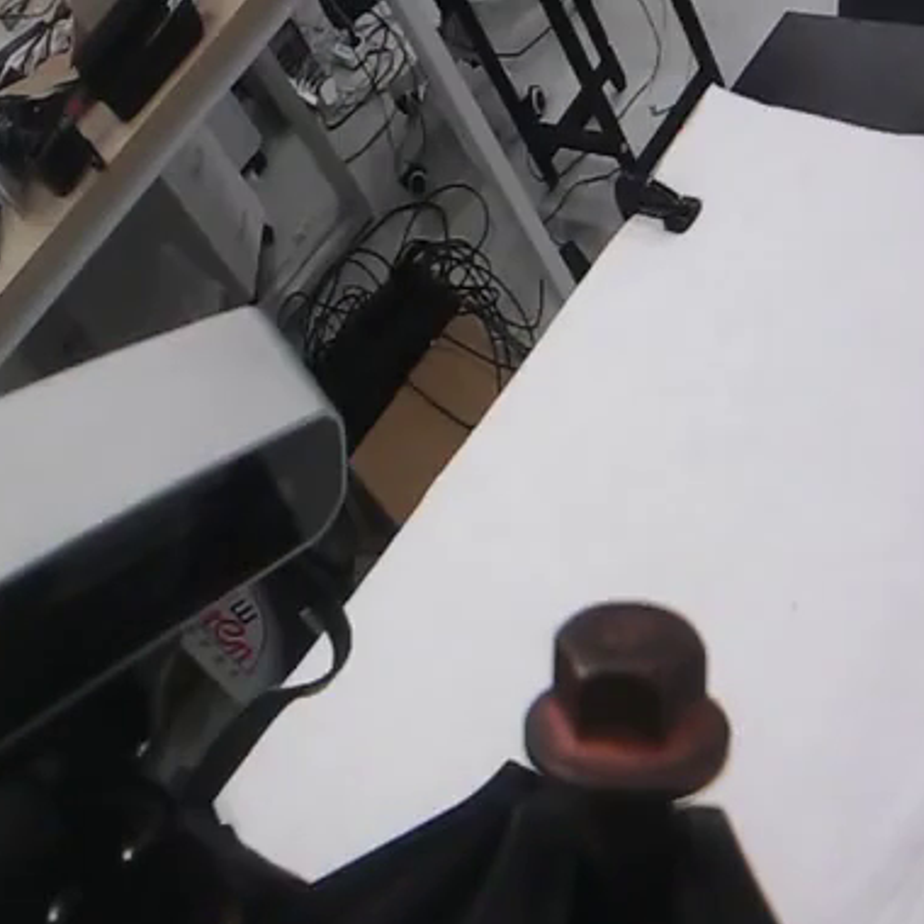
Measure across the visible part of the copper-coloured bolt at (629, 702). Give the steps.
Actual span ≈ 1.5 cm
Edge pixels: (621, 789), (640, 605)
Span in pixels = √((640 − 621)² + (789 − 605)²) = 185 px
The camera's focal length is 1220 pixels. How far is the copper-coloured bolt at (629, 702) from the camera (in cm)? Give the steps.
Distance = focal length × actual span / span in pixels = 1220 × 1.5 / 185 = 9.9 cm
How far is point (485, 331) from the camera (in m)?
1.76
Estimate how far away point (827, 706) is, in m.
0.46
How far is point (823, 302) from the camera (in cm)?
59.2
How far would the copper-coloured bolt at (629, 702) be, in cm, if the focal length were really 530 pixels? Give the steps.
Distance = focal length × actual span / span in pixels = 530 × 1.5 / 185 = 4.3 cm
